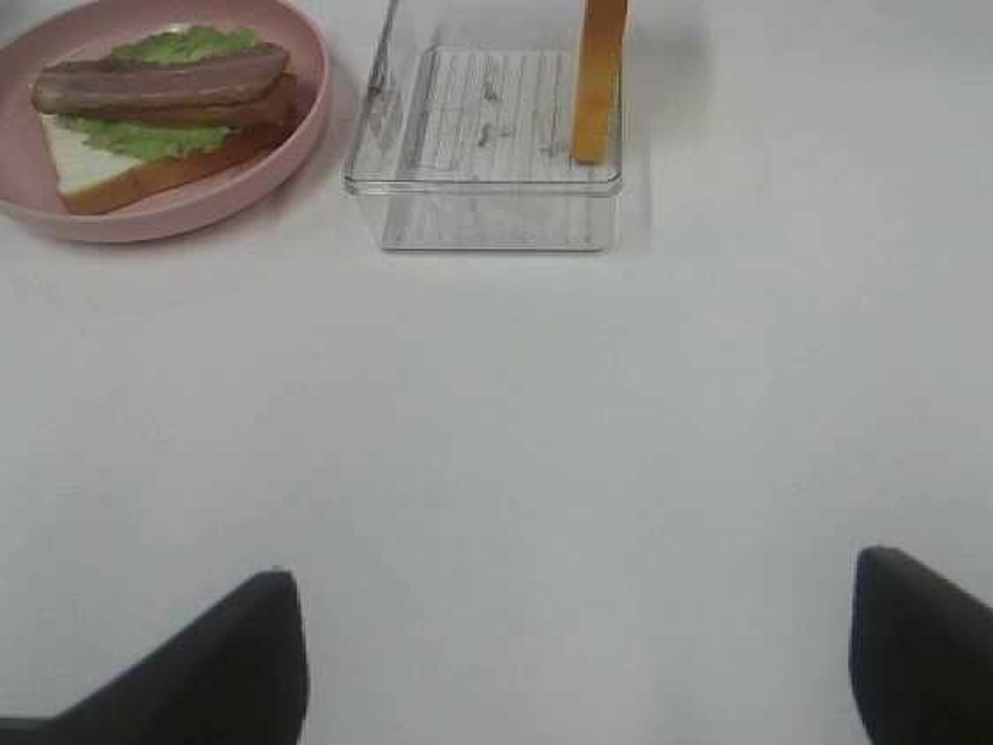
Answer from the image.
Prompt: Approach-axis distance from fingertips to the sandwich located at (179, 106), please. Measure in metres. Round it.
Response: 0.39 m

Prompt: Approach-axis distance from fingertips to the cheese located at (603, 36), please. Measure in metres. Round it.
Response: 0.35 m

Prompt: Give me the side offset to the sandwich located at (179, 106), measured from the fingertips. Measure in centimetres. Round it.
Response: 19 cm to the left

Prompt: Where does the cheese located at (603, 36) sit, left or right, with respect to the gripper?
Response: right

